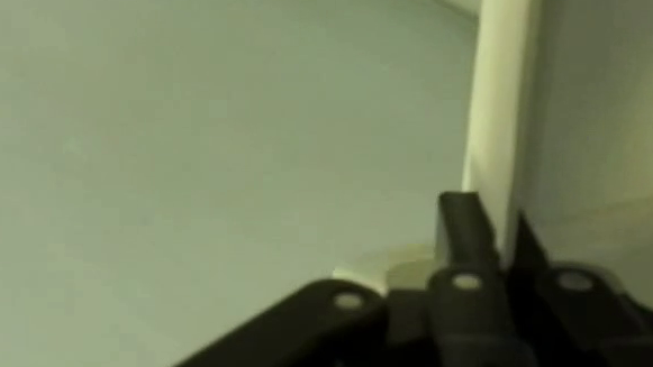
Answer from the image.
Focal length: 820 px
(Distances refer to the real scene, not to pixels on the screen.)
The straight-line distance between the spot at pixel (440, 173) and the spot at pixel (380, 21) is 0.14 metres.
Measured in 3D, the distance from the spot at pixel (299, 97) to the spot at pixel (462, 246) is 0.50 metres.
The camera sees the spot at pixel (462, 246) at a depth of 0.14 metres.
